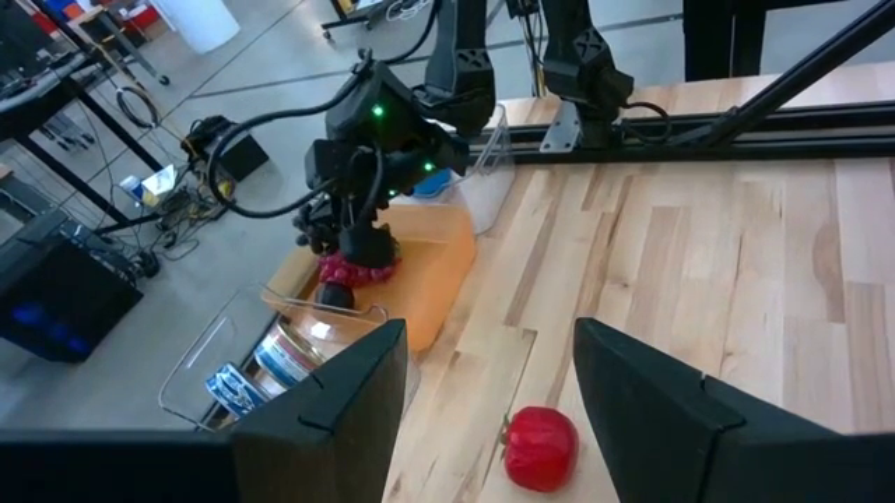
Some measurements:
the red fruit at (x=539, y=435) position wrt fingertips - 6.1 cm right, then 20.9 cm down, then 20.0 cm forward
